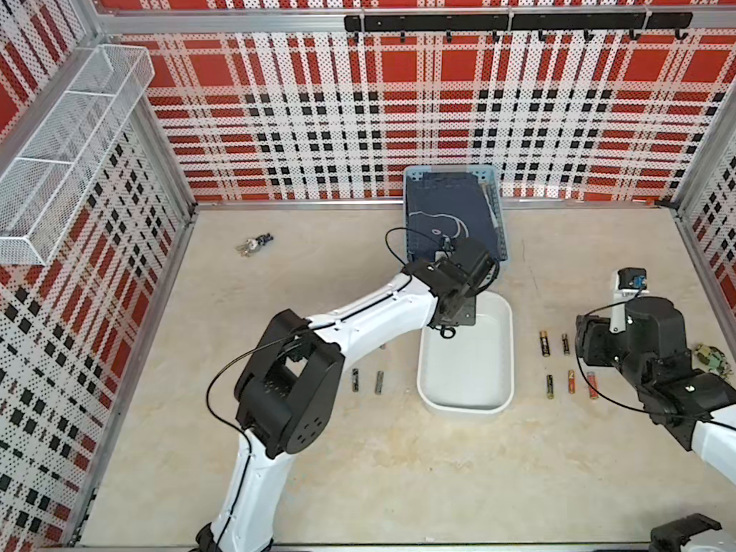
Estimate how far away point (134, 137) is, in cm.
107.3
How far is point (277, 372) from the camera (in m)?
0.567
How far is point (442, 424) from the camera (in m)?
0.901
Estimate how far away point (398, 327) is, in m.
0.634
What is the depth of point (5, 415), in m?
0.725
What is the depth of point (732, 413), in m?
0.555
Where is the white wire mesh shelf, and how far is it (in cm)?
(30, 211), 70.7 cm
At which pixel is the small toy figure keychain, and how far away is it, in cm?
(246, 248), 113.0 cm
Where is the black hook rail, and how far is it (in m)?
(636, 20), 0.901 m
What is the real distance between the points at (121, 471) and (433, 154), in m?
0.858
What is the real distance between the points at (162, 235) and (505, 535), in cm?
93.8
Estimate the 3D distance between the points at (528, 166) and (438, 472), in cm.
71.6
